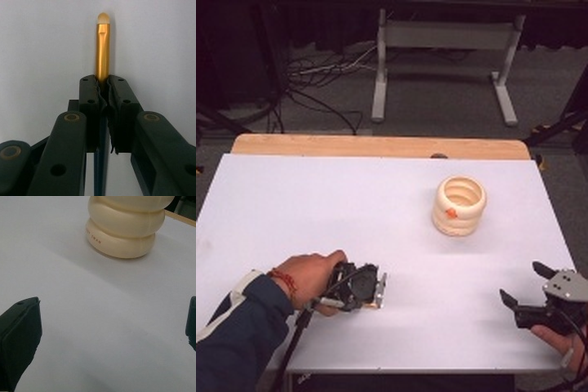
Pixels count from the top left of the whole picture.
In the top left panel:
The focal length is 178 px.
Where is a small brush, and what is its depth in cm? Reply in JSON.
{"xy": [103, 45], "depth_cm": 9.9}
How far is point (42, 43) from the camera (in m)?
0.105
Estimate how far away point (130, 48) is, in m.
0.100
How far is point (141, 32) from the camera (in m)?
0.096
